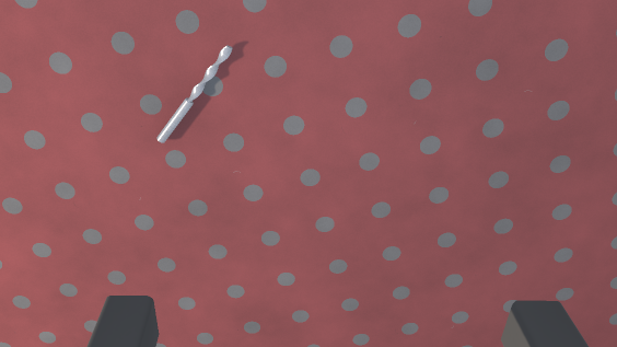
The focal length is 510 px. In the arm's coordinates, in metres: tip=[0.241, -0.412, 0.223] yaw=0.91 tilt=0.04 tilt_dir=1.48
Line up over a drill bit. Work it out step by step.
Drill bit: pixel (194, 94)
Where the gripper would land: (283, 21)
Offset right in the picture ~ -0.054 m
Offset up in the picture ~ -0.043 m
Picture right, in the arm's axes = (cos(yaw), sin(yaw)) = (cos(0.91), sin(0.91)) = (0.614, 0.790)
Picture up, in the arm's axes = (-sin(yaw), cos(yaw)) = (-0.790, 0.614)
Move = offset right * picture right + offset up * picture up = -0.054 * (0.614, 0.790) + (-0.043) * (-0.790, 0.614) = (0.001, -0.069) m
Goal = tip + move = (0.241, -0.412) + (0.001, -0.069) = (0.242, -0.481) m
Distance to move = sqrt(0.001**2 + (-0.069)**2) = 0.069 m
Lined up already (within 0.02 m)? 0.069 >= 0.02, so no
